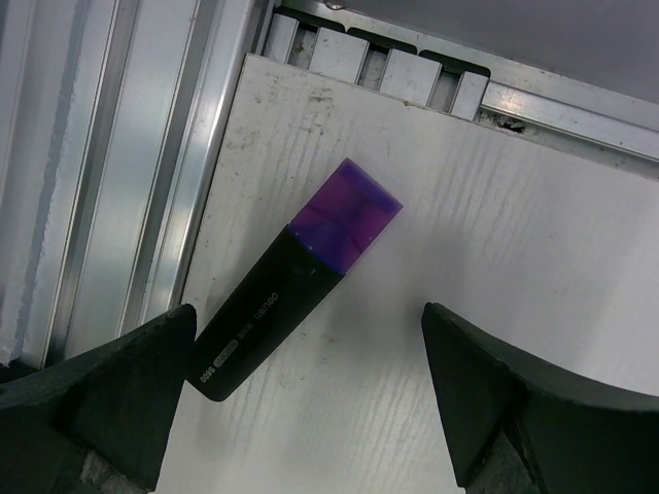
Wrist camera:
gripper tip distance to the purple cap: 4.1 cm
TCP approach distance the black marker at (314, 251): 1.0 cm
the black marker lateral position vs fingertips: right by 0.1 cm
